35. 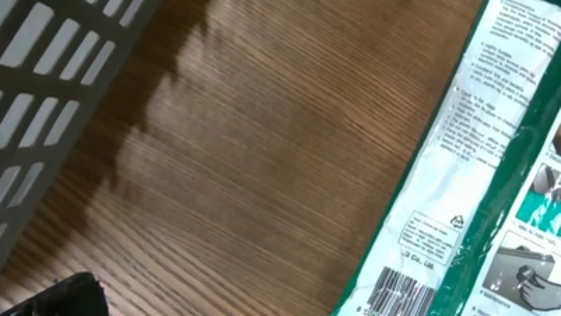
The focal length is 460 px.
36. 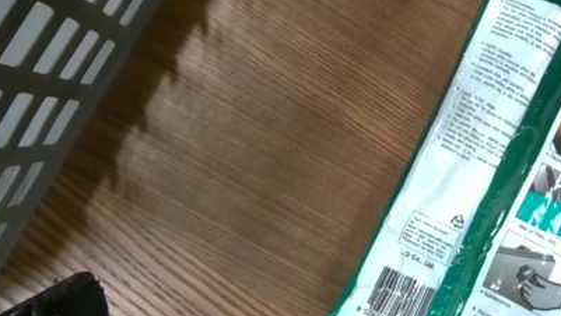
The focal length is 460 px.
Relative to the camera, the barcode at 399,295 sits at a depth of 26.5 cm.
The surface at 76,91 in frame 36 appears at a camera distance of 24.3 cm.
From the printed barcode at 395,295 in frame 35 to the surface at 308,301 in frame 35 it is 5.5 cm.
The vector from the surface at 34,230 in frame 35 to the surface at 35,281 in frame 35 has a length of 3.2 cm.
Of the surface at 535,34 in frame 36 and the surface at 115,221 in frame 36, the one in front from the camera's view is the surface at 535,34 in frame 36.
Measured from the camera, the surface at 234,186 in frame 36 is 29.2 cm away.
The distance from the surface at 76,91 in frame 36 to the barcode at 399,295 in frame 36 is 20.8 cm.
